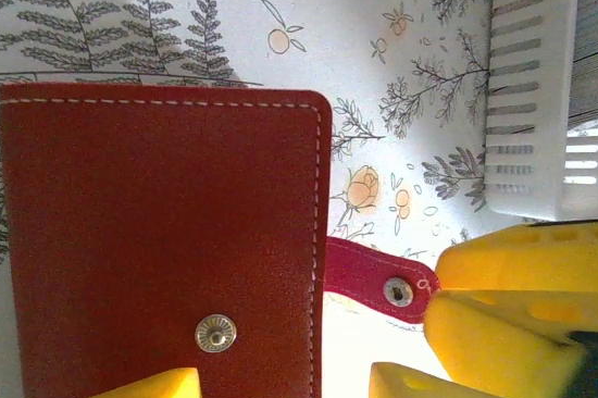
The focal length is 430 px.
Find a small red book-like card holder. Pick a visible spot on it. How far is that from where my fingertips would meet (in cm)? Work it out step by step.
Where the fingertips would meet: at (284, 386), depth ≈ 9.4 cm
Small red book-like card holder: at (167, 208), depth ≈ 8.8 cm
Forward = object depth − fingertip depth = 8.8 − 9.4 = -0.6 cm
Right of the fingertips ≈ -2.4 cm
Down from the fingertips ≈ -3.9 cm
Straight-line distance = √(forward² + right² + down²) = √((-0.6)² + (-2.4)² + (-3.9)²) = 4.6 cm
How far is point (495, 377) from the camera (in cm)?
9.6
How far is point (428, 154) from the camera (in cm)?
19.6
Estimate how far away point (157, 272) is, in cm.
9.0
